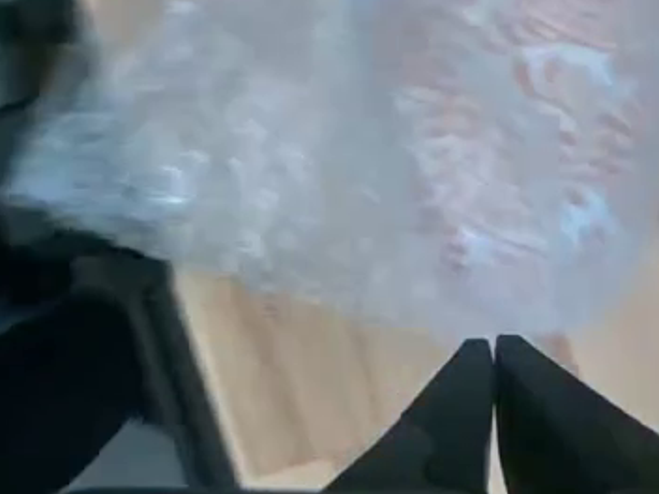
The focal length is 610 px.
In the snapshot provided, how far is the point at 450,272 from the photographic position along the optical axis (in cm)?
23.4

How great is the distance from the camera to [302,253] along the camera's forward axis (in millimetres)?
242

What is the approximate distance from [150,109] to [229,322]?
0.088 m

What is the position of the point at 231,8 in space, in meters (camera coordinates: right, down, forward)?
(-0.037, -0.093, 0.248)

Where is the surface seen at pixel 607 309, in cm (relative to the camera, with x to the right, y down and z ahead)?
(11.0, 2.5, 22.7)

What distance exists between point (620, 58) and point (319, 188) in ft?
0.428

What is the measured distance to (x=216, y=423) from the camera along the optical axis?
246mm

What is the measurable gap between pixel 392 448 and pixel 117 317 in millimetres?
208

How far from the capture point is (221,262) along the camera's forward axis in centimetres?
24.6

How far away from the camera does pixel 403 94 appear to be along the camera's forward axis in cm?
23.8

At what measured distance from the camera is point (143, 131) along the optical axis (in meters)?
0.247

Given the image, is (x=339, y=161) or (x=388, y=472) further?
(x=339, y=161)

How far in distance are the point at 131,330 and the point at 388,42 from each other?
151mm

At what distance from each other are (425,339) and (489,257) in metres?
0.041

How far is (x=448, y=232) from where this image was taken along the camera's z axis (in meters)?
0.234

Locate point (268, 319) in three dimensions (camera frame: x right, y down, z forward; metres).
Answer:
(-0.023, 0.028, 0.245)

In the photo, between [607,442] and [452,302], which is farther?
[452,302]

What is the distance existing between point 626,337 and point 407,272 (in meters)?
0.091

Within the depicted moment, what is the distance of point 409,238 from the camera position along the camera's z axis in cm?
23.7

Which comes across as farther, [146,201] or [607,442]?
[146,201]

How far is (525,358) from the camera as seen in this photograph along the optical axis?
0.091 metres
